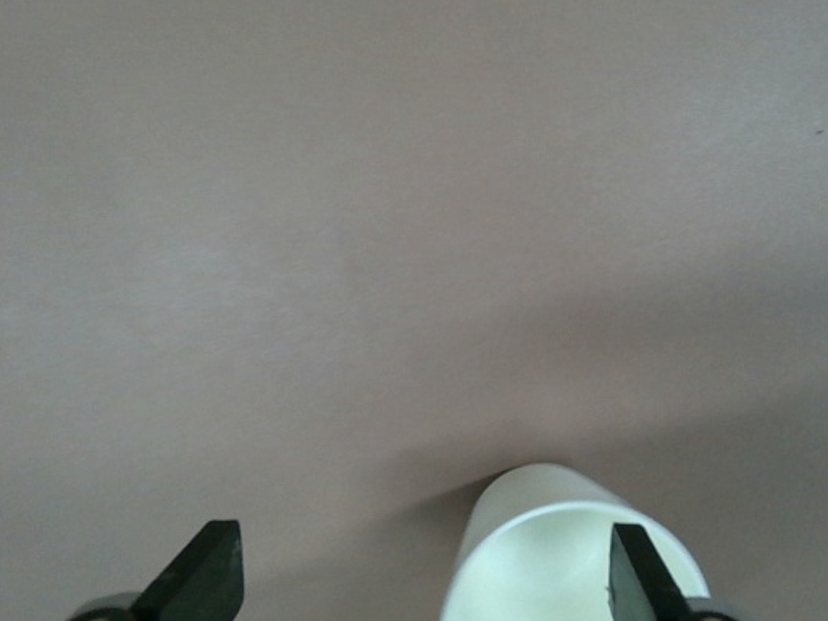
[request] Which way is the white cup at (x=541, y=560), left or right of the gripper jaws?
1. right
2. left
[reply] 1
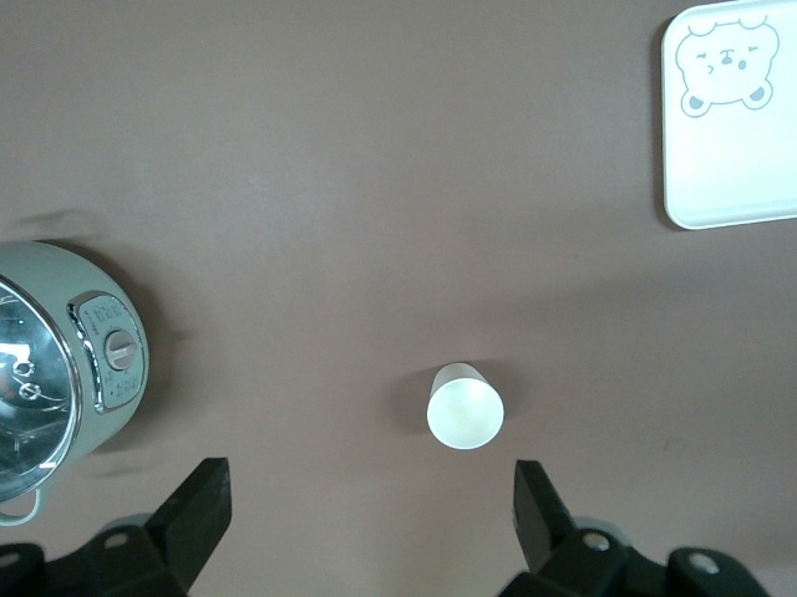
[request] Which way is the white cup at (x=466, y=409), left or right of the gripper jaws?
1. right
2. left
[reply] 1
